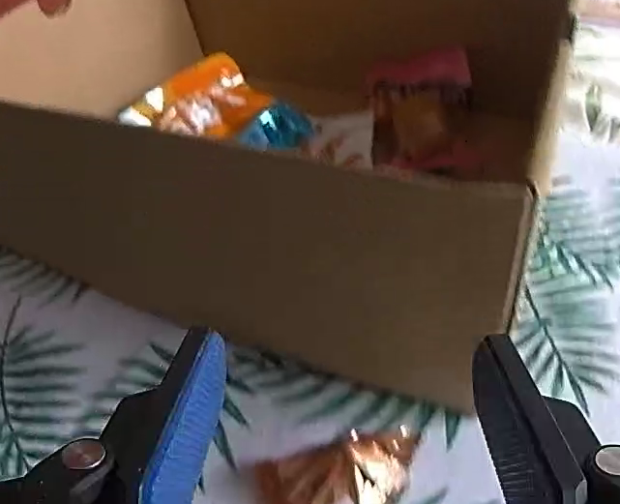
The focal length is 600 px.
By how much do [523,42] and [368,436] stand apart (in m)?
0.256

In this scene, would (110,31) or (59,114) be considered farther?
(110,31)

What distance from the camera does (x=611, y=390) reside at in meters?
0.230

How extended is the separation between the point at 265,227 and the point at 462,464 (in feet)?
0.394

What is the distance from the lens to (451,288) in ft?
0.590

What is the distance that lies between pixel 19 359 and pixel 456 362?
0.692ft

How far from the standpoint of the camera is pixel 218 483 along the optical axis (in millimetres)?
224

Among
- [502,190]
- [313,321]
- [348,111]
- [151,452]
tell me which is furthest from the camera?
[348,111]

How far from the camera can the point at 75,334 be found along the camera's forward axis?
0.285 meters

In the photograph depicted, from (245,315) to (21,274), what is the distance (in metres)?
0.158

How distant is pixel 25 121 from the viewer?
0.215 metres

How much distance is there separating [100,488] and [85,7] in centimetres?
35.2

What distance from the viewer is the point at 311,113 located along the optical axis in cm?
40.5

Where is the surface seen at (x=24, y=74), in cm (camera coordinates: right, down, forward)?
(-17.3, -10.2, 31.8)

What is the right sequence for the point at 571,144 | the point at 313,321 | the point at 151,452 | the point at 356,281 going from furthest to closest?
the point at 571,144
the point at 313,321
the point at 356,281
the point at 151,452

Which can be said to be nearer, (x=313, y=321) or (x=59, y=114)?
(x=59, y=114)

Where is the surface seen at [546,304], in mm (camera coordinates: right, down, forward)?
(112, 27, 268)

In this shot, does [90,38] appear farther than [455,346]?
Yes

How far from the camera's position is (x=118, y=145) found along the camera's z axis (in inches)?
7.77

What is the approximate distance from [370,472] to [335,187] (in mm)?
103

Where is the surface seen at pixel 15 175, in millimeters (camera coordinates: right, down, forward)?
(-139, -33, 255)

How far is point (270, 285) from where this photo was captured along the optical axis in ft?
0.726

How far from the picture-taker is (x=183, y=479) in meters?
0.088
